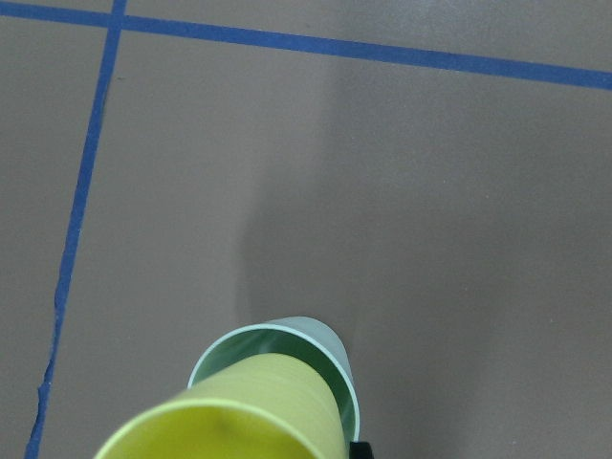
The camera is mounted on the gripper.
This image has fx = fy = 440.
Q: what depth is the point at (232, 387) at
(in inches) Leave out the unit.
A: 4.9
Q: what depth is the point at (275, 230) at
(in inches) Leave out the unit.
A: 11.0
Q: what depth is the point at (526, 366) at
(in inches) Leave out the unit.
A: 10.1
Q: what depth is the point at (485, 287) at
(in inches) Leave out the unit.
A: 10.3
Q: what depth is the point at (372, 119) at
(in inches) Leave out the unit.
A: 10.7
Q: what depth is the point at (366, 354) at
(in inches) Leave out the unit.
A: 10.6
